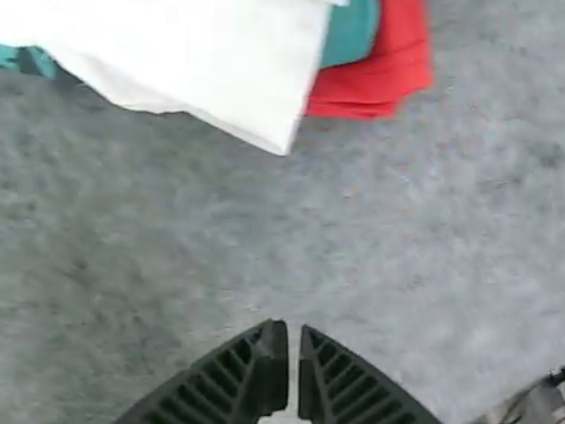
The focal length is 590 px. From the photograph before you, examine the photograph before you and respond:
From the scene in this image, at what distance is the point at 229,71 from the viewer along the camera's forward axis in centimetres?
18.9

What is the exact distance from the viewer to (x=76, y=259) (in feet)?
0.841

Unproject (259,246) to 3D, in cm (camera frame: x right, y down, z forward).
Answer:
(-1.0, 1.5, 26.3)

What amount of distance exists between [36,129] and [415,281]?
0.575 ft

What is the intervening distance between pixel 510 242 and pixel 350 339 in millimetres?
90

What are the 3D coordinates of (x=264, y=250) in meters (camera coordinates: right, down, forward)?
(-0.008, 0.017, 0.263)

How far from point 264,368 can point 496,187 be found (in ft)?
0.620

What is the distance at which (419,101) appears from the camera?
263 mm

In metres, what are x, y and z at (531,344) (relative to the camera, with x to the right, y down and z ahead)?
(0.124, 0.066, 0.284)

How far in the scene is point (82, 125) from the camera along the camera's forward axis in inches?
9.84

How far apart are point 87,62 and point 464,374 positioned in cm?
21.4

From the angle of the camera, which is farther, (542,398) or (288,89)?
(542,398)

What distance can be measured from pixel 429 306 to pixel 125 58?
17.2cm

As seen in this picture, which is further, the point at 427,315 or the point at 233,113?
the point at 427,315

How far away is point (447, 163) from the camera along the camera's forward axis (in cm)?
26.8

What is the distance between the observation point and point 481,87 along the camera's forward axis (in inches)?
10.43

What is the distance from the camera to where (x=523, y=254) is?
0.277 metres

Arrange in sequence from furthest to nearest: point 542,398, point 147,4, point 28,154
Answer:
point 542,398, point 28,154, point 147,4

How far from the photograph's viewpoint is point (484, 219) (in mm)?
273

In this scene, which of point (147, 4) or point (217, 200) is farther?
point (217, 200)

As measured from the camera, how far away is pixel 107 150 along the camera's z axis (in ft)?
0.827

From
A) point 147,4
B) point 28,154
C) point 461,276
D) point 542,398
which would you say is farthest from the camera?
point 542,398

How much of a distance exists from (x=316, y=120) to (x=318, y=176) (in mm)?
24
